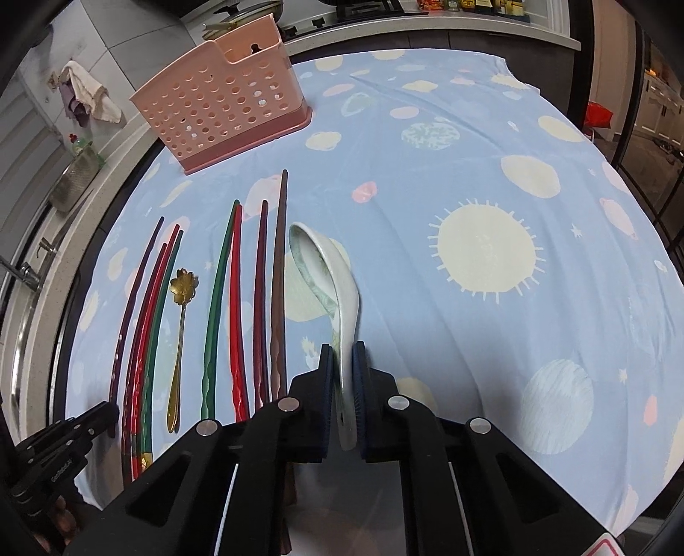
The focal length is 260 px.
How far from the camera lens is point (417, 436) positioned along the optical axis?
58 millimetres

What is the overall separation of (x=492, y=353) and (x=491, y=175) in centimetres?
12.5

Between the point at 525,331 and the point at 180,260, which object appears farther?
the point at 180,260

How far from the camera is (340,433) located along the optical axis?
106 mm

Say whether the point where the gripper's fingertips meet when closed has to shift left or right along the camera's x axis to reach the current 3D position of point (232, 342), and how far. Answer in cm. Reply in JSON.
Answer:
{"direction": "left", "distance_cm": 6.7}

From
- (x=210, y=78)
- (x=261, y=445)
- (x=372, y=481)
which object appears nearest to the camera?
(x=261, y=445)

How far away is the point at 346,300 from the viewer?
13.2cm

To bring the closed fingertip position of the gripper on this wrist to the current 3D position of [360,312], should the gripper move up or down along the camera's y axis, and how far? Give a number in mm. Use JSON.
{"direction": "up", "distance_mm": 24}

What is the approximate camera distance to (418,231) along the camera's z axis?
14.9 cm

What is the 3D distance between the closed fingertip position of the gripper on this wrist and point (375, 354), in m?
0.016

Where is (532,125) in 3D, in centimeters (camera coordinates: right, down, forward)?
(18.8, -16.1, 17.5)

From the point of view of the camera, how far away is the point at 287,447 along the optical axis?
0.199 feet

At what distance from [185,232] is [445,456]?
25.8 cm

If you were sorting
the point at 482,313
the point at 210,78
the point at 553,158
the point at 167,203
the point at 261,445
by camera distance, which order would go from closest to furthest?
1. the point at 261,445
2. the point at 482,313
3. the point at 553,158
4. the point at 210,78
5. the point at 167,203

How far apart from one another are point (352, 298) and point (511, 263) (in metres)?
0.091

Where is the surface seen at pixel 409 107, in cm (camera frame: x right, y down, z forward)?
(6.8, -18.7, 22.3)

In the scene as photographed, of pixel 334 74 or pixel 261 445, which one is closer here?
pixel 261 445

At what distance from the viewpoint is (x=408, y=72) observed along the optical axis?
0.932ft

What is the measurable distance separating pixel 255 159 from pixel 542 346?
286mm

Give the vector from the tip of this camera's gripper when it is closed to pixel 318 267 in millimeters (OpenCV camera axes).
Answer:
(-15, -48, 22)

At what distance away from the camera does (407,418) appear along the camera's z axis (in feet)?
0.216

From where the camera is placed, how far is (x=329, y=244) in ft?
0.501

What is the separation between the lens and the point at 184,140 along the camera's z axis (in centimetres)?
24.3

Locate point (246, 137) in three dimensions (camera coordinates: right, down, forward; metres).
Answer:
(-0.112, -0.172, 0.253)

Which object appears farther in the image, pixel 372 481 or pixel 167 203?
pixel 167 203

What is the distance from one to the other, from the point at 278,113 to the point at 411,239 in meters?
0.214

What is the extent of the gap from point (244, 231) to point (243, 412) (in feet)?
0.426
